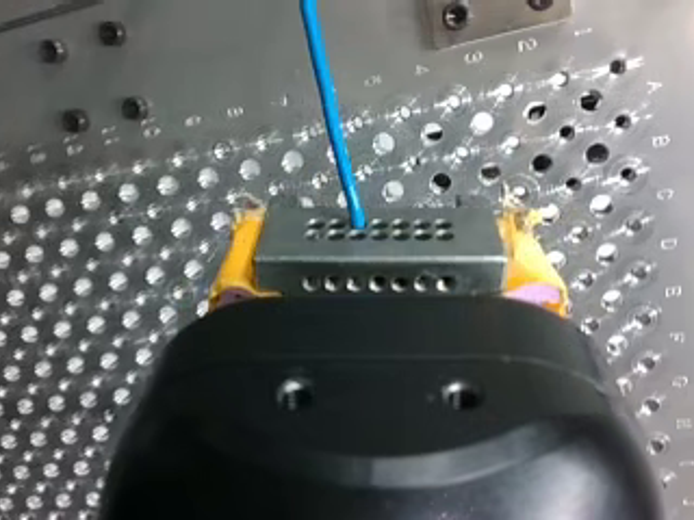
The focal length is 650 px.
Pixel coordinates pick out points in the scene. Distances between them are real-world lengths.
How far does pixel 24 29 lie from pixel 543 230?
0.24m

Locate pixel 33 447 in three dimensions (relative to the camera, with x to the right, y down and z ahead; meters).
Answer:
(-0.173, 0.103, 0.362)

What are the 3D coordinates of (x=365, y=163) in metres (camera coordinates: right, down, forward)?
(0.008, -0.040, 0.271)

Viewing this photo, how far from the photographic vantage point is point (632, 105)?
24.1 cm

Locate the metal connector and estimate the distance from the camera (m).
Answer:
(378, 254), 0.120 m

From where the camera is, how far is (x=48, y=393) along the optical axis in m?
0.35

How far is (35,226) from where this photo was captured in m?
0.32

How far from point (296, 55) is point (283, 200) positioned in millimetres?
61

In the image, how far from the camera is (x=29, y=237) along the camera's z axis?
1.048 ft

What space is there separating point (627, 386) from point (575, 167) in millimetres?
98

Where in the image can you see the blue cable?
(328, 107)

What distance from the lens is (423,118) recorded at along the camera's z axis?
0.26 metres

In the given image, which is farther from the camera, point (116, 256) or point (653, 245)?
point (116, 256)

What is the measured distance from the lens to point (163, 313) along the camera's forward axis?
0.32 metres

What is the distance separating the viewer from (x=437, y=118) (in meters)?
0.26

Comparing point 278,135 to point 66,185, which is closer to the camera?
point 278,135

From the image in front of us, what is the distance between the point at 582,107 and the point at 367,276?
6.48 inches

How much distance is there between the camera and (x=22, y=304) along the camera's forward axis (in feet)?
1.09

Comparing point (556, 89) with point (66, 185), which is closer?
point (556, 89)
